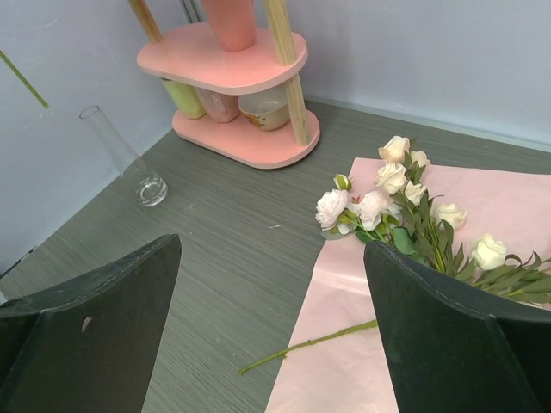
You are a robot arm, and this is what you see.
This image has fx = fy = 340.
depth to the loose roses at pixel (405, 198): 46.0cm
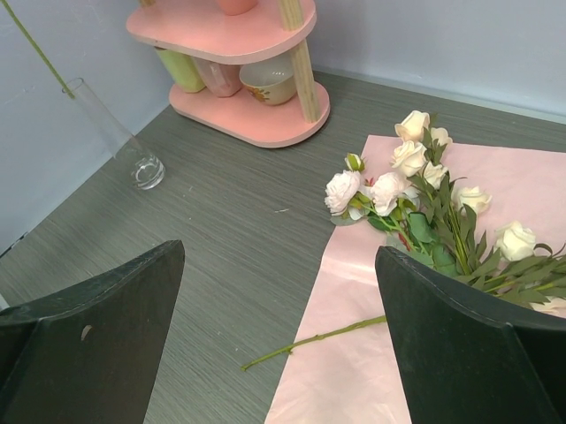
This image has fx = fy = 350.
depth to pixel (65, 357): 7.1cm
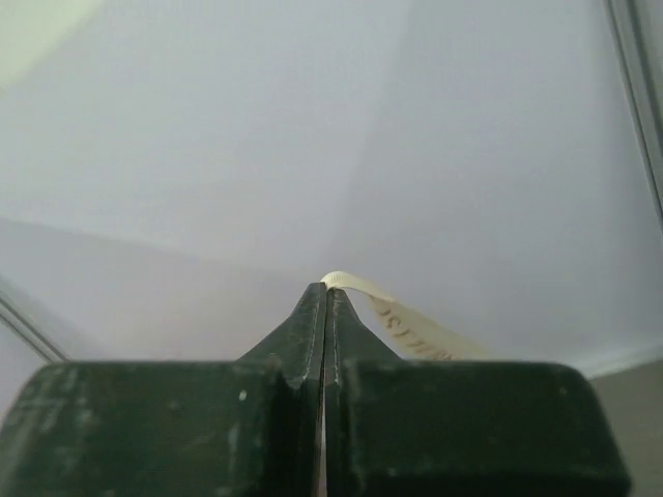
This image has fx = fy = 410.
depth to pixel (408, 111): 59.0cm
